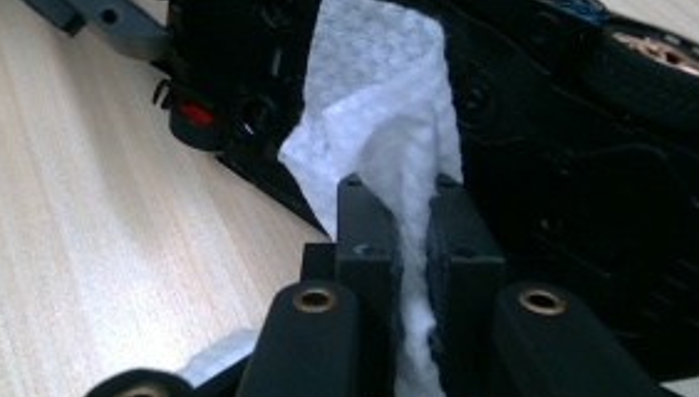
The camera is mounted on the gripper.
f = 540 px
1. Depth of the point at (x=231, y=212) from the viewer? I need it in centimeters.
14.8 cm
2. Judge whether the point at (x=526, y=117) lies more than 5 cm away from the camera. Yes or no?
Yes
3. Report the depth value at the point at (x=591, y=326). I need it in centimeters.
6.4 cm
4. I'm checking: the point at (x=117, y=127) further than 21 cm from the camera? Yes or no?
No
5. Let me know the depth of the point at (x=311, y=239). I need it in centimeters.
14.0 cm
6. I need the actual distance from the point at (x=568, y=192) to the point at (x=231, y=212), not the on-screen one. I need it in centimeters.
9.3 cm
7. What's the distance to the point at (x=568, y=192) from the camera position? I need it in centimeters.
8.2 cm
